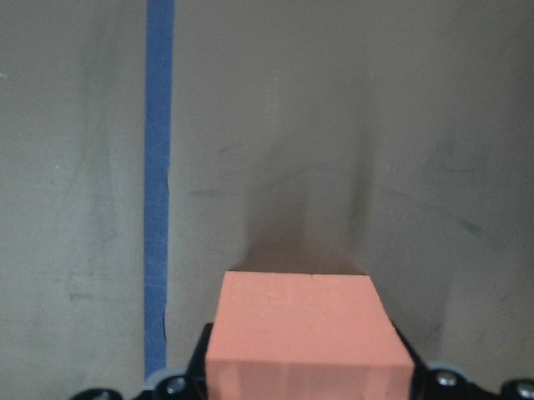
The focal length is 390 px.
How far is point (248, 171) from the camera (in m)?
0.155
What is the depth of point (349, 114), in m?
0.150
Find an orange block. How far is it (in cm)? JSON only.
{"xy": [297, 337], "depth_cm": 11.4}
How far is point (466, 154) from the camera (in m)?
0.153
